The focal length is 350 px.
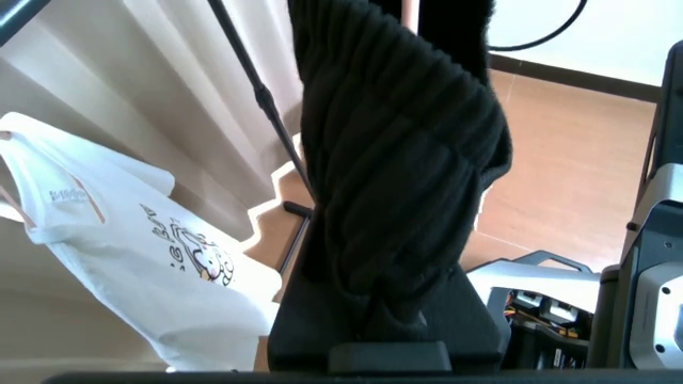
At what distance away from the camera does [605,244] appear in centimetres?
123.8

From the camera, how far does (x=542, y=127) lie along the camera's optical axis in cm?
147.7

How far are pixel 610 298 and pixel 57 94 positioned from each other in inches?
36.45

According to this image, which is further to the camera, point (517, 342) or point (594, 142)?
point (594, 142)

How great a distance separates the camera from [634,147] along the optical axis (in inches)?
53.57

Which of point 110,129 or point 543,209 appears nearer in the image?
point 110,129

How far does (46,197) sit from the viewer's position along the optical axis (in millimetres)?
401

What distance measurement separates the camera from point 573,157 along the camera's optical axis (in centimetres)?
139.7

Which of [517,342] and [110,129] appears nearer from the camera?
[110,129]

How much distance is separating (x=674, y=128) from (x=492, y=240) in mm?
959

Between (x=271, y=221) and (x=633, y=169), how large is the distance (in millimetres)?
1459

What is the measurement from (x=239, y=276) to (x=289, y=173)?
0.859 m

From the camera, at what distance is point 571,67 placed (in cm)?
145.9

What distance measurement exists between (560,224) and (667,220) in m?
1.014

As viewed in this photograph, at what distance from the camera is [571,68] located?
145.9 cm

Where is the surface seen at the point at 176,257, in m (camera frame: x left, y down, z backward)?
(0.268, 0.110, -0.564)

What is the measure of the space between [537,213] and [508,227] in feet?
0.411

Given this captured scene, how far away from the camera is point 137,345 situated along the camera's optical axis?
94.5 cm

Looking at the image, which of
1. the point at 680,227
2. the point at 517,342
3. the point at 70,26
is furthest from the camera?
the point at 517,342

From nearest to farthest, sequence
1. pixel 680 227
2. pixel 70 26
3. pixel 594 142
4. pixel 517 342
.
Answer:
pixel 680 227 < pixel 70 26 < pixel 517 342 < pixel 594 142

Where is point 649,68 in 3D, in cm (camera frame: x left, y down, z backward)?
(-119.1, -47.1, -132.4)

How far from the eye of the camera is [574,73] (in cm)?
146.0

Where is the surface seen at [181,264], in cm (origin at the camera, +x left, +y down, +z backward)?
(26.0, 12.0, -56.5)
